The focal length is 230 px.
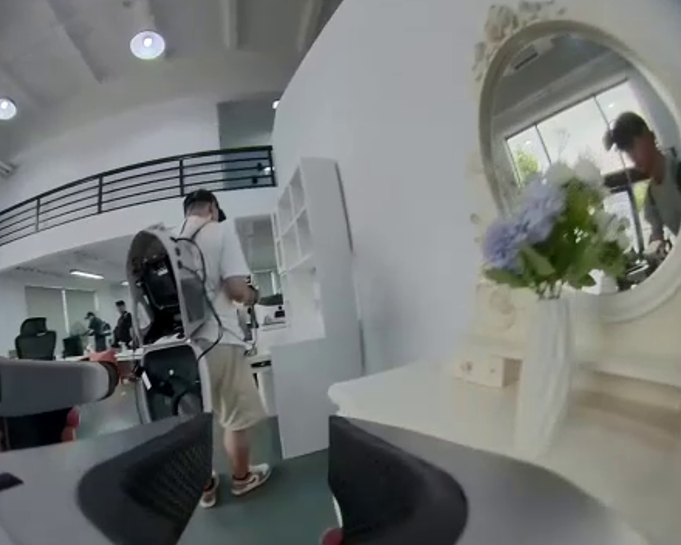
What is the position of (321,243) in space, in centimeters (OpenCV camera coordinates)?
(-11.8, -18.2, 148.7)

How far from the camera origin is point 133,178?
3081mm

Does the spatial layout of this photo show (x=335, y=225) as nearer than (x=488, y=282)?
No

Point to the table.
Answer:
(451, 390)

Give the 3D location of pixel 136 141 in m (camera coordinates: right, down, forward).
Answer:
(-3.673, -2.709, 3.140)

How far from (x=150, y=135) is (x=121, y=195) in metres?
1.357

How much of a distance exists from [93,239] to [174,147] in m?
2.270

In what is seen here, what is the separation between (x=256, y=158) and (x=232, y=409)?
13.929ft

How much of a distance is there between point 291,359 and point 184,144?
4.497m

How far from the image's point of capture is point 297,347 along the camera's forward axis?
1.354 m

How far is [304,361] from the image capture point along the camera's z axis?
1357mm

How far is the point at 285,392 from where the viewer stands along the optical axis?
1.302 m

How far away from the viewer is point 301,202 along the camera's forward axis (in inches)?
68.23

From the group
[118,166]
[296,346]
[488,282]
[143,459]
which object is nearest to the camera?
[143,459]

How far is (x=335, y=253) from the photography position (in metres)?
1.505

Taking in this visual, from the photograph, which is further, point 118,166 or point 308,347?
point 118,166

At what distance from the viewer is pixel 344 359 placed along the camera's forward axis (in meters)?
1.431

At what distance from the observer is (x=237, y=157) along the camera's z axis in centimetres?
385.3
